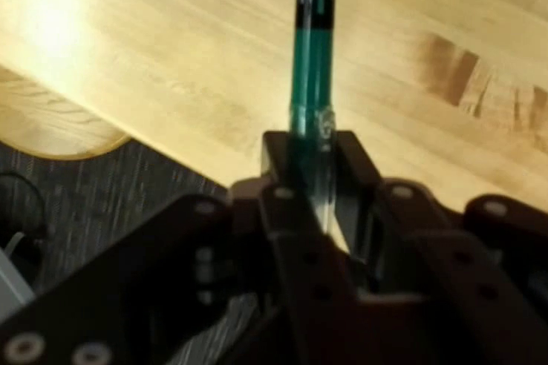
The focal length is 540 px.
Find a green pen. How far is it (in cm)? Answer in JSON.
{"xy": [311, 107], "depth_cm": 15.2}
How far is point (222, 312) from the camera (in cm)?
12.1
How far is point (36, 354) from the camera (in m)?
0.080
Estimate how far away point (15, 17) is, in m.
0.308
